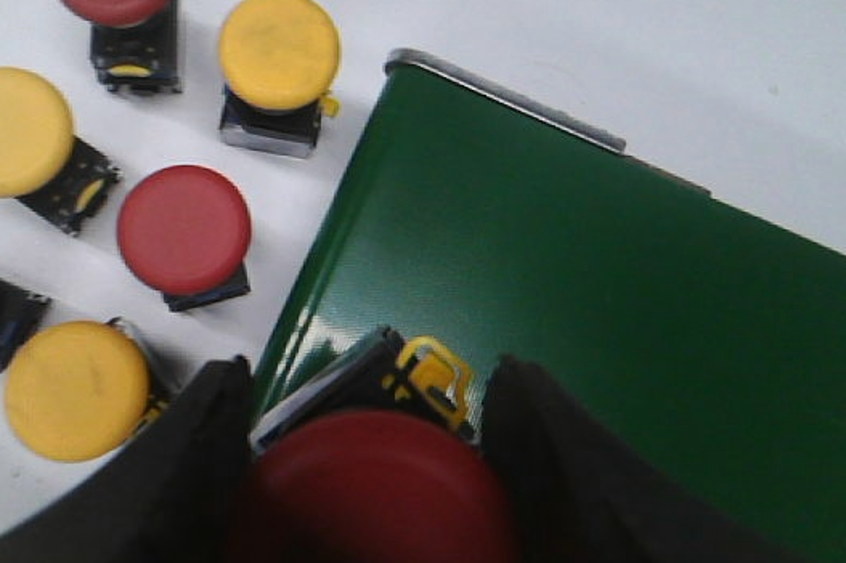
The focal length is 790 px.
### For someone being photographed and looking back at this camera, is the yellow mushroom button at x=77, y=376 on their left or right?
Right

### If the robot kept only the right half of the image, would the yellow mushroom button at x=77, y=376 still be visible?
No

